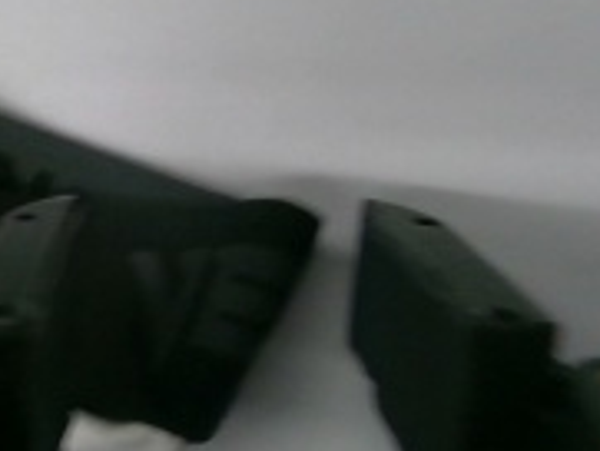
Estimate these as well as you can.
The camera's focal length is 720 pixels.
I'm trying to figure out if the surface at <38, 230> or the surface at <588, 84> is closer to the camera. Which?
surface at <38, 230>
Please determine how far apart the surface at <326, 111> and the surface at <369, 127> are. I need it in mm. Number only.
8
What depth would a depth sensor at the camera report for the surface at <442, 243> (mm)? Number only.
85
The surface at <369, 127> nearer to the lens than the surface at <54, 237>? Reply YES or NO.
NO
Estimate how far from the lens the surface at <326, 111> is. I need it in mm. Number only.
121
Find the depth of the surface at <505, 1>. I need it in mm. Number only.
116
